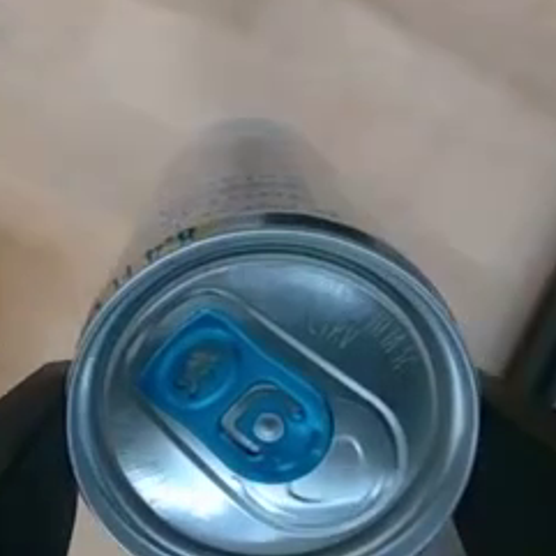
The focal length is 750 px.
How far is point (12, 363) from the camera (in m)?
0.343
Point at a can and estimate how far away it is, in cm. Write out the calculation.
Position in the image: (275, 384)
Endpoints: (102, 522), (407, 262)
Span in the image = sqrt((407 - 102)**2 + (522 - 262)**2) = 401 px
Real span ~ 4.9 cm
Depth = focal length * real span / span in the image = 750 * 4.9 / 401 = 9.2 cm
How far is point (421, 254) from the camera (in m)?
0.311
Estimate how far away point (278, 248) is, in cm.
8.6
